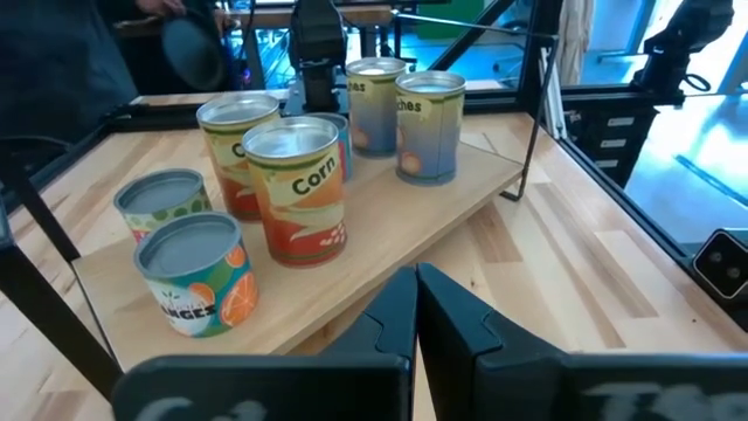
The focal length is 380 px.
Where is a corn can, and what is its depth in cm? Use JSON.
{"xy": [299, 186], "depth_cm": 25.7}
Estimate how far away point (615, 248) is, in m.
0.37
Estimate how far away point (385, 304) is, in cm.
7.8
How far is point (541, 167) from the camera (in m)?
0.50
